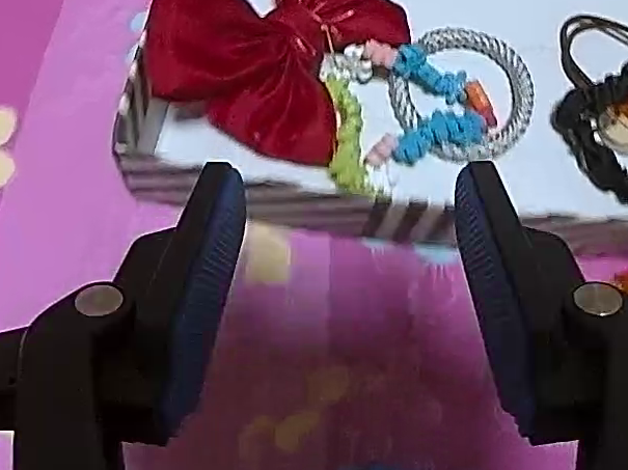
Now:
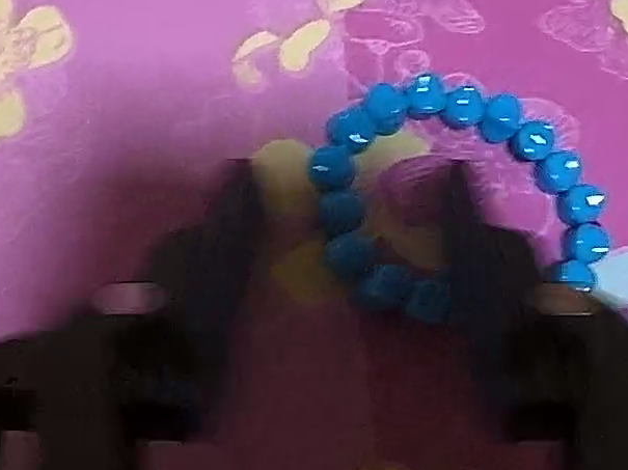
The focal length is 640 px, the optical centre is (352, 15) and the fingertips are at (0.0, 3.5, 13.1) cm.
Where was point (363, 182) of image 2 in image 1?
out of view
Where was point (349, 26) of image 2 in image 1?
[332, 416]
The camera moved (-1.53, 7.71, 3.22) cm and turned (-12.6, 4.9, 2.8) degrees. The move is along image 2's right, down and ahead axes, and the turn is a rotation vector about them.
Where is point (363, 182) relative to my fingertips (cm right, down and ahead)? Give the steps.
Match in image 1: out of view, so can't triangulate
Depth by eye ≈ 13.1 cm
Right of the camera = (x - centre x) * depth / focal length = (363 - 352) * 13.1 / 640 = 0.2 cm
Down from the camera = (y - centre y) * depth / focal length = (182 - 15) * 13.1 / 640 = 3.4 cm
Offset = (right, down, depth) - fingertips = (0.2, 3.4, 13.1) - (0.0, 3.5, 13.1) = (0.2, -0.1, 0.0) cm
Would the fingertips close on that exact spot? yes
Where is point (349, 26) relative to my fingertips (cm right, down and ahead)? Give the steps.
Match in image 1: (332, 416)
Lens distortion: too large to triangulate
Depth by eye ≈ 14.8 cm
Right of the camera = (x - centre x) * depth / focal length = (349 - 352) * 14.8 / 640 = -0.1 cm
Down from the camera = (y - centre y) * depth / focal length = (26 - 15) * 14.8 / 640 = 0.3 cm
Offset = (right, down, depth) - fingertips = (-0.1, 0.3, 14.8) - (0.0, 3.5, 13.1) = (-0.1, -3.2, 1.7) cm
Would the fingertips close on that exact spot? no
